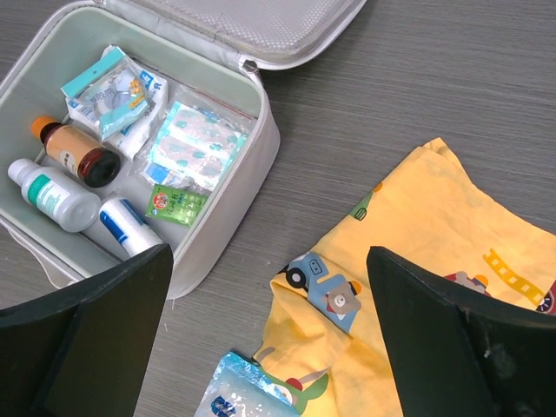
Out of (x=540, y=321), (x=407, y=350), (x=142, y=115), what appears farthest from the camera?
(x=142, y=115)

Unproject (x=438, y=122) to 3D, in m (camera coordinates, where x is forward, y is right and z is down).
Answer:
(0.346, 0.169, -0.092)

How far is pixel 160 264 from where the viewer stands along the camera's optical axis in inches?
5.35

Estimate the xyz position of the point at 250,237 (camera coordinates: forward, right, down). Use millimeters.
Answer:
(350, -23, 26)

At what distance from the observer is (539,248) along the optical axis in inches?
11.76

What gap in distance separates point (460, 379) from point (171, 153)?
1.080 ft

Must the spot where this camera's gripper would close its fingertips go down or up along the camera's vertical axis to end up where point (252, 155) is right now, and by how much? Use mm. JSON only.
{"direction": "up", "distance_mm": 67}

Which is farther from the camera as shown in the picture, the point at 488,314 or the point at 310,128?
the point at 310,128

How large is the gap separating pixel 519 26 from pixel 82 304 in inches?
18.28

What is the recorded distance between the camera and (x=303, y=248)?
0.340m

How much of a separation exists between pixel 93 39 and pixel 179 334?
0.334 m

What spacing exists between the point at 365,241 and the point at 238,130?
0.170 meters

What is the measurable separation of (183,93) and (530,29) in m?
0.371

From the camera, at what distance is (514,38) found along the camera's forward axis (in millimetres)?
354

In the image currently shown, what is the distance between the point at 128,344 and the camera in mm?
107

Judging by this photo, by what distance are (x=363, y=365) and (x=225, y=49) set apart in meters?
0.297

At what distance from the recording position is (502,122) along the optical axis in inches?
13.26

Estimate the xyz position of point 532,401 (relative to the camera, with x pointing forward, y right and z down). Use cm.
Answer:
(6.0, 4.6, 3.4)

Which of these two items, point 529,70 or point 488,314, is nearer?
point 488,314

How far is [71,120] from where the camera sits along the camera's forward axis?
397mm

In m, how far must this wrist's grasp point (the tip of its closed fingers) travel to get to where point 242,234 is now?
0.205

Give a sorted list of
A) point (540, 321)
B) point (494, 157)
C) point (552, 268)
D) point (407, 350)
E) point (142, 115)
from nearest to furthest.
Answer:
1. point (540, 321)
2. point (407, 350)
3. point (552, 268)
4. point (494, 157)
5. point (142, 115)

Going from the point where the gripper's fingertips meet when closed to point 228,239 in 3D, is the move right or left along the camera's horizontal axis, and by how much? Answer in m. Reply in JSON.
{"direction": "left", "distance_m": 0.042}

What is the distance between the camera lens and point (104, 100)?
1.166ft

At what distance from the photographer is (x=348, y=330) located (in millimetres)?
283

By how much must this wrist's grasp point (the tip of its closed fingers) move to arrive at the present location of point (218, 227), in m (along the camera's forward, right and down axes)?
(0.152, -0.046, -0.005)
